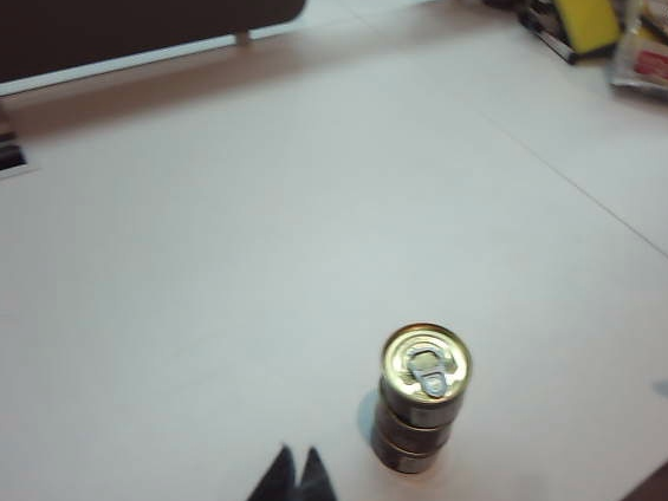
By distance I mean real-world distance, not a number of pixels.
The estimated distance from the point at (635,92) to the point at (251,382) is sixty-eight centimetres.
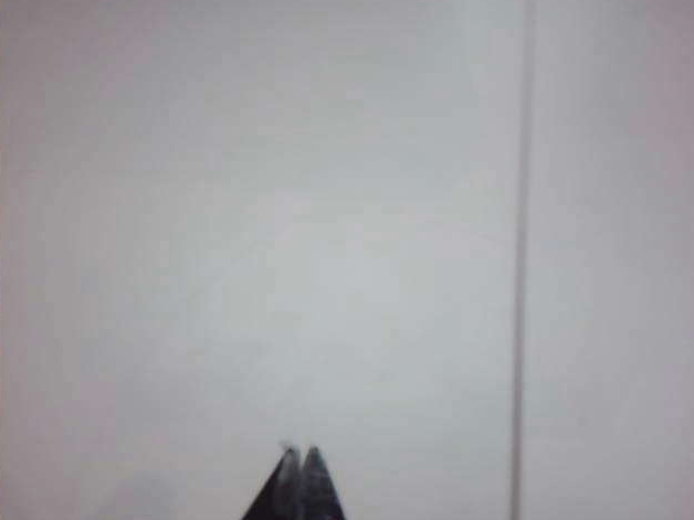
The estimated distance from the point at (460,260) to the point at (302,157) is twelve centimetres.
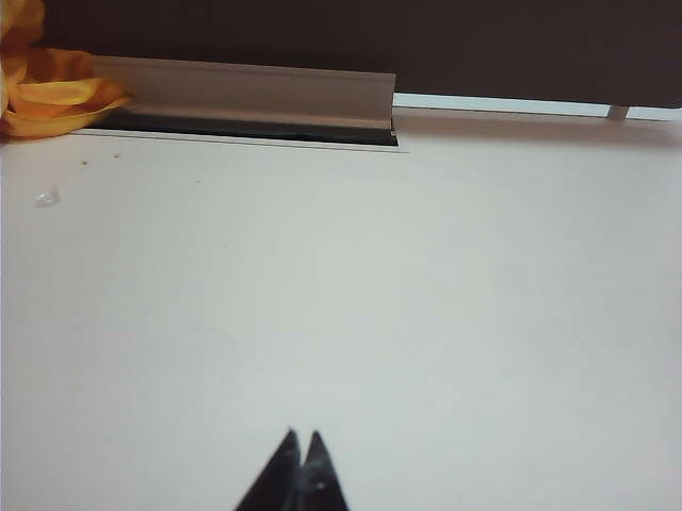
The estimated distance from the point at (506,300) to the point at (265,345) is seventeen centimetres.
